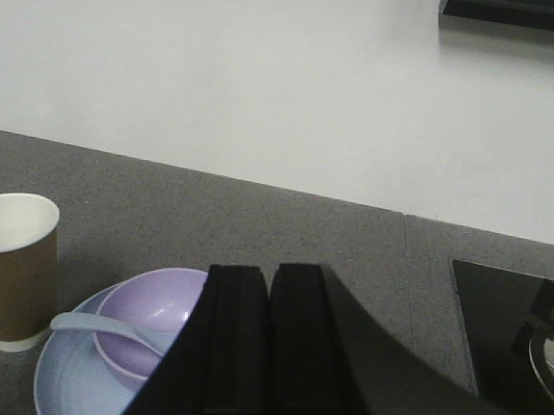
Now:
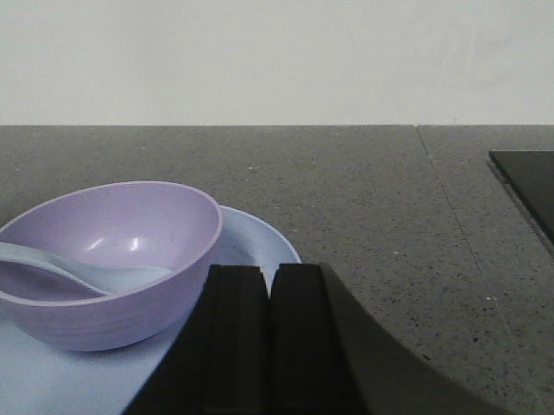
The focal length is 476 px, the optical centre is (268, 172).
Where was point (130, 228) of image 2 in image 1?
[181, 300]
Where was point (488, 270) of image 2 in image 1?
hidden
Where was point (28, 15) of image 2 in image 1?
[108, 66]
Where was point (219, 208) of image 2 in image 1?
hidden
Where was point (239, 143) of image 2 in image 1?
[260, 206]
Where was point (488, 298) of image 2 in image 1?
hidden
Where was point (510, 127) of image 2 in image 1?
[478, 232]
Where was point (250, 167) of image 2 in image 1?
[267, 236]
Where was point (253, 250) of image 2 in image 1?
hidden
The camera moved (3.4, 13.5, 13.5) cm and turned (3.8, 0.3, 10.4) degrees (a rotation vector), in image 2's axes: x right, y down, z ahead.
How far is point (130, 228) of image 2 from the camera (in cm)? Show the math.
Same point in image 1: (181, 300)
Lens distortion: small
With the camera's turn undone = (181, 300) rotated by (-3.8, -0.3, -10.4) degrees = (205, 349)
Disparity in y = 349 - 228 = 121 px
Pixels from centre = 349 - 172 = 177 px
Depth = (focal length * move down - pixels from centre * move ahead) / disparity = (476 * 13.5 - 177 * 13.5) / 121 = (6426 - 2389.5) / 121 = 4036.5 / 121 = 33.4 cm
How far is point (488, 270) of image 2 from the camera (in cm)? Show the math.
Same point in image 1: hidden, so can't triangulate
Depth by eye: about 33.3 cm
